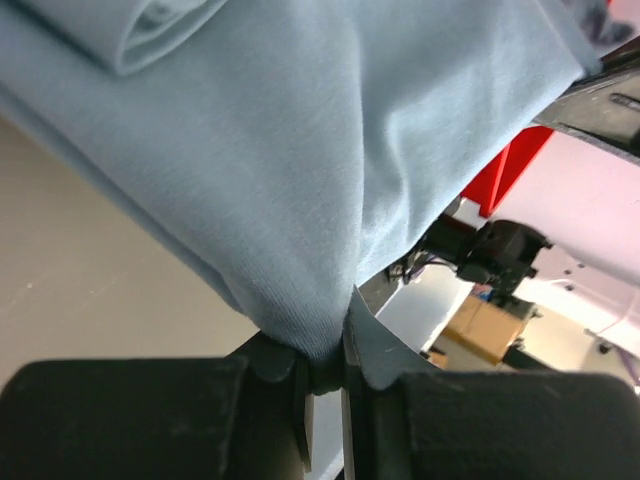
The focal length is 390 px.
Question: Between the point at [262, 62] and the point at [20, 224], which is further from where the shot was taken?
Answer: The point at [20, 224]

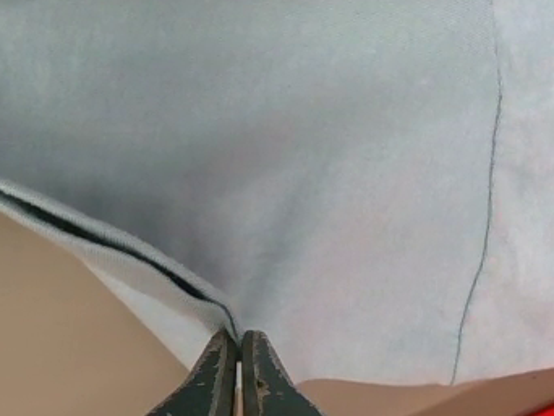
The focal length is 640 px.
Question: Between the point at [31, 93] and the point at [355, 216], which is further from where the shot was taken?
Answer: The point at [355, 216]

